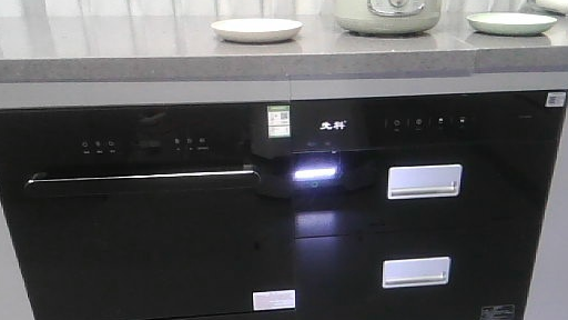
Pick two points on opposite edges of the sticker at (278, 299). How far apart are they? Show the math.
Real size ≈ 9.8 cm
Endpoints: (253, 302), (295, 298)
Size in pixels = √((295 − 253)² + (302 − 298)²) = 42 px
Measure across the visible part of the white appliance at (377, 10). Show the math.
Real size ≈ 22.6 cm
Endpoints: (335, 10), (439, 10)
Size in pixels = 439 − 335 = 104 px
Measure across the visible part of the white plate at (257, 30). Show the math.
Real size ≈ 17.1 cm
Endpoints: (214, 30), (298, 30)
Size in pixels = 298 − 214 = 84 px
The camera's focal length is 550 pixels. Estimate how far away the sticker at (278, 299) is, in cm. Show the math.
Distance = focal length × real size ÷ size in pixels = 550 × 9.8 ÷ 42 = 128.3 cm
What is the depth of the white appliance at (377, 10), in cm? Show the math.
Distance = focal length × real size ÷ size in pixels = 550 × 22.6 ÷ 104 = 119.5 cm
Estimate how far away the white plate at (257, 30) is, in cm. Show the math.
Distance = focal length × real size ÷ size in pixels = 550 × 17.1 ÷ 84 = 112.0 cm
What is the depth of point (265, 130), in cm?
110.3
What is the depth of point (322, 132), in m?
1.121
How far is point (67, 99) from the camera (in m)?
1.024
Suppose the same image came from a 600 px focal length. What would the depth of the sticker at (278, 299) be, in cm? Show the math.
Distance = focal length × real size ÷ size in pixels = 600 × 9.8 ÷ 42 = 140.0 cm
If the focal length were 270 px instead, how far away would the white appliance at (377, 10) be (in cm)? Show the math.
Distance = focal length × real size ÷ size in pixels = 270 × 22.6 ÷ 104 = 58.7 cm
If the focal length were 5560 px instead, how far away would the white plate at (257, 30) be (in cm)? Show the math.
Distance = focal length × real size ÷ size in pixels = 5560 × 17.1 ÷ 84 = 1131.9 cm
